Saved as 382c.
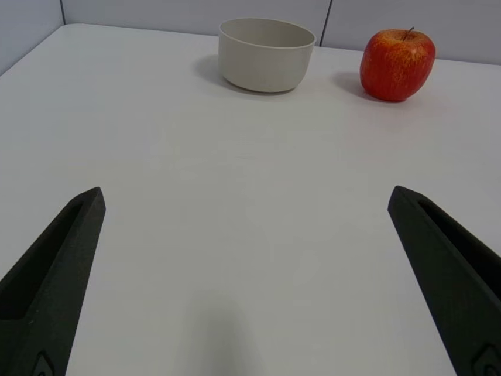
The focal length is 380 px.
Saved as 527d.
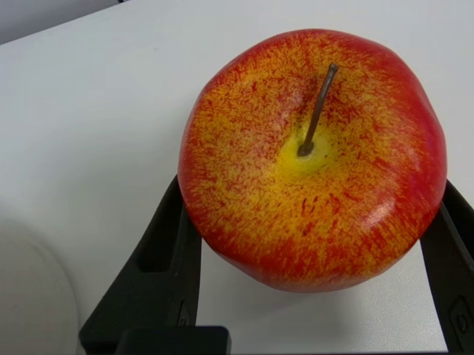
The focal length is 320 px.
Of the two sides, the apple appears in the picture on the right.
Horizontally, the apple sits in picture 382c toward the right.
